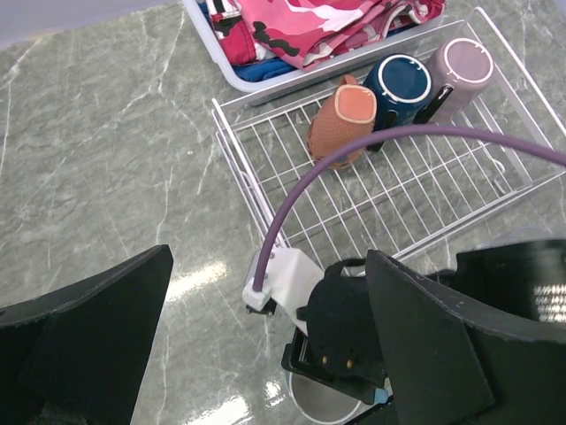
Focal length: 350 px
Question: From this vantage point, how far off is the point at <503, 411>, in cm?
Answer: 6.1

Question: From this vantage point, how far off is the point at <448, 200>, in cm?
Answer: 54.5

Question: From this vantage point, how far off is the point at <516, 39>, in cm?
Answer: 64.9

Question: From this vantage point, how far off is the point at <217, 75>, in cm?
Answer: 55.7

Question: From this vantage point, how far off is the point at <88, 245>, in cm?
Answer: 46.8

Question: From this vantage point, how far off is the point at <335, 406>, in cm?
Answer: 36.6

